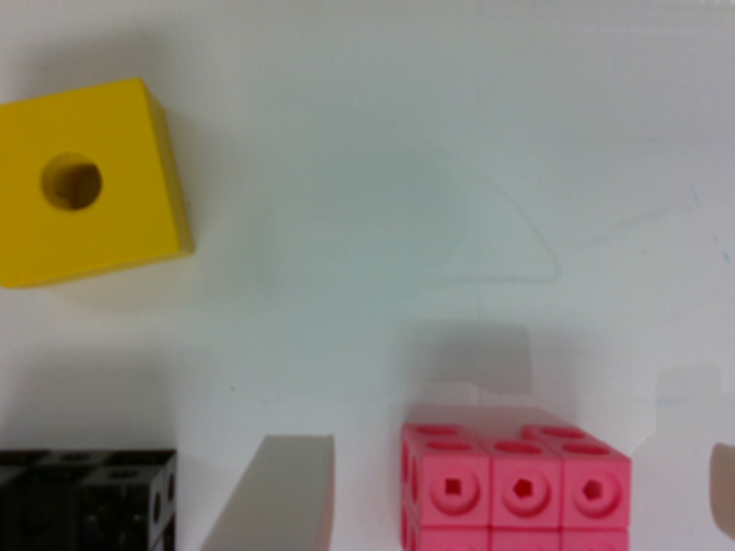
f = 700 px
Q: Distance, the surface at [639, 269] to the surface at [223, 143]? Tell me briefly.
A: Going straight from the surface at [639, 269] to the surface at [223, 143] covers 0.144 meters.
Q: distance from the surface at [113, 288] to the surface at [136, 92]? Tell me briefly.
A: The distance of the surface at [113, 288] from the surface at [136, 92] is about 0.063 meters.
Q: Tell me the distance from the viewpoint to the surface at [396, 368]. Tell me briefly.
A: The estimated depth of the surface at [396, 368] from the camera is 0.231 meters.
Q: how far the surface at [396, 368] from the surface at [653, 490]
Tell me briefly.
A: Measured in 3D, the distance from the surface at [396, 368] to the surface at [653, 490] is 0.095 meters.
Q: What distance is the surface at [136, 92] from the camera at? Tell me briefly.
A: Seen from the camera, the surface at [136, 92] lies at a depth of 0.198 meters.
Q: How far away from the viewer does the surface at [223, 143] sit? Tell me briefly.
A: The surface at [223, 143] sits 0.228 meters from the camera.
